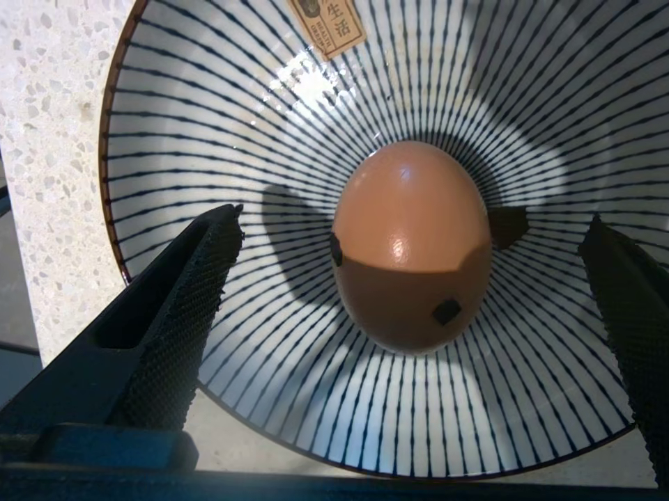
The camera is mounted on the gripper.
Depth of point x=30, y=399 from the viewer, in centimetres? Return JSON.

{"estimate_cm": 7}

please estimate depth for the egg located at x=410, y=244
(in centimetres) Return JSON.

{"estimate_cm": 11}

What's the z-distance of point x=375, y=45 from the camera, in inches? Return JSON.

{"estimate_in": 5}

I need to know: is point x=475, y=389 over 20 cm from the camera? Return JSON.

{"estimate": false}

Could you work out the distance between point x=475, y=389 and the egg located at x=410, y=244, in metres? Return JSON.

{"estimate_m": 0.08}

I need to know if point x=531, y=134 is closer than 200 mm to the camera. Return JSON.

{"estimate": true}

